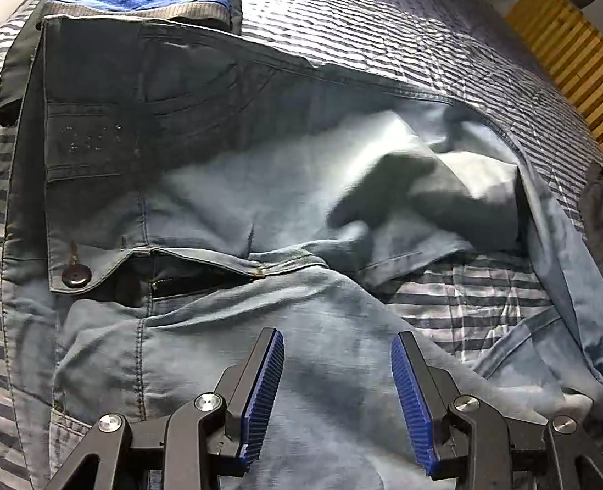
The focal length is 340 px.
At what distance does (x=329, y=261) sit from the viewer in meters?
0.27

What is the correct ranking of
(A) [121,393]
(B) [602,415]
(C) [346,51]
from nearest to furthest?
(A) [121,393]
(B) [602,415]
(C) [346,51]

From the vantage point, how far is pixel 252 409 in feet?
0.26

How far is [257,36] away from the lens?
39.7 cm

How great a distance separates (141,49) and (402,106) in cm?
27.4

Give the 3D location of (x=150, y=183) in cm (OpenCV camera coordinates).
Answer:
(-12.8, -5.2, 26.0)

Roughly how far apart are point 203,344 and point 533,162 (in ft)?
1.78

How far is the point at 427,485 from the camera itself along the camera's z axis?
0.19m

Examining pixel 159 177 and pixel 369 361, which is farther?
pixel 159 177

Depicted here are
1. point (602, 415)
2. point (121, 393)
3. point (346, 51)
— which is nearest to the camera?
point (121, 393)

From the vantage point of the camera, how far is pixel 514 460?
5.7cm

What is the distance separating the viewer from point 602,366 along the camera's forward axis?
276 millimetres

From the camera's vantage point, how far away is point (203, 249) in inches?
9.38

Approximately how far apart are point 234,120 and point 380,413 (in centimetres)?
27.4

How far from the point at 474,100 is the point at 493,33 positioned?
0.60m

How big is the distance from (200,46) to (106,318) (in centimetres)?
23.0

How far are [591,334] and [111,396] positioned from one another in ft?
1.62

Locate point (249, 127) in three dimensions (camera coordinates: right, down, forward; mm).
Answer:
(-49, -108, 294)

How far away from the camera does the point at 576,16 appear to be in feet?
2.15

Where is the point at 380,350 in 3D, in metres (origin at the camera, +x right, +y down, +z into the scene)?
(0.055, 0.075, 0.223)

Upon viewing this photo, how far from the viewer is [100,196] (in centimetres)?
24.2

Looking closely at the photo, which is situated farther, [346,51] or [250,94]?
[346,51]

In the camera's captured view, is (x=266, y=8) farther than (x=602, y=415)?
Yes
